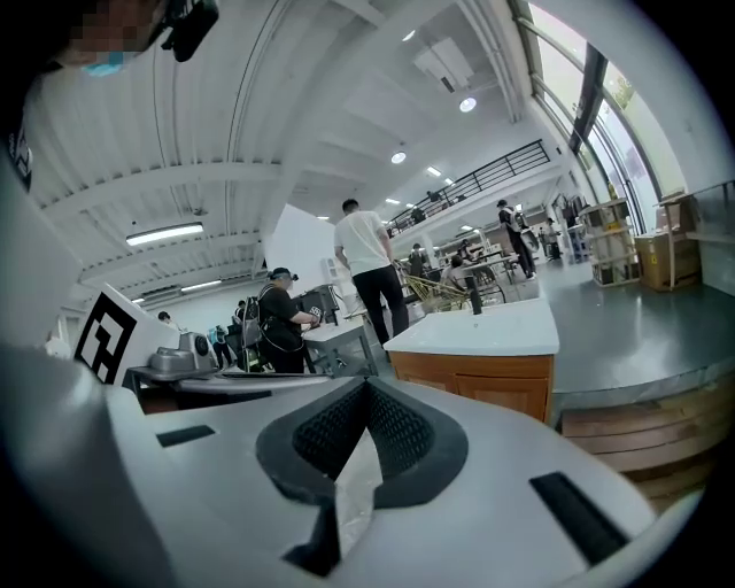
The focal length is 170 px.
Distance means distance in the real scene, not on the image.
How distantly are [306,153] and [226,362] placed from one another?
5.591m

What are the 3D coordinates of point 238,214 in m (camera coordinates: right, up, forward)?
(-2.181, 1.352, 2.402)

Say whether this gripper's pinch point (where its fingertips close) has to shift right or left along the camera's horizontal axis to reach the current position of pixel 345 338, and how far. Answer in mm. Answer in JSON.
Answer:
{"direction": "left", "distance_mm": 160}

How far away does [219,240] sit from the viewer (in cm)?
278.8

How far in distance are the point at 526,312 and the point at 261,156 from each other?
2694 millimetres

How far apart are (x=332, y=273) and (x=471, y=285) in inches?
163.98

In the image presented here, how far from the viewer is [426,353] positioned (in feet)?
1.866

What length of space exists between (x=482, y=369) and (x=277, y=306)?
1405 millimetres

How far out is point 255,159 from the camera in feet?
5.030

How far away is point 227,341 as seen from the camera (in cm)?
237.5

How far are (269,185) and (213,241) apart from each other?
1838 millimetres

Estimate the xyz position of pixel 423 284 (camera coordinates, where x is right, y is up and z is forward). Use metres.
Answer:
(0.494, 0.078, 1.452)

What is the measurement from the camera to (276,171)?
173.5 cm

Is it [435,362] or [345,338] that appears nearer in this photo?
[435,362]

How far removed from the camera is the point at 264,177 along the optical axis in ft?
5.456

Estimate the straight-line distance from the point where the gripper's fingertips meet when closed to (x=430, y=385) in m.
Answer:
0.619

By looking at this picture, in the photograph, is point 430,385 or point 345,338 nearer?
point 430,385

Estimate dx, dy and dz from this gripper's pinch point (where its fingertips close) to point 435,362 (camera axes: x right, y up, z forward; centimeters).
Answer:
(24.7, -18.5, 44.2)

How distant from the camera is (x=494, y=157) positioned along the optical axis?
3971 mm

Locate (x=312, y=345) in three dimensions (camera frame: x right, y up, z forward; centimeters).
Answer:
(-44.9, -43.9, 139.4)

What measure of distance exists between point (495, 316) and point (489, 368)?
0.283 metres

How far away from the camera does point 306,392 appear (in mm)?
83

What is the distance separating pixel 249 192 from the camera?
2.049 meters
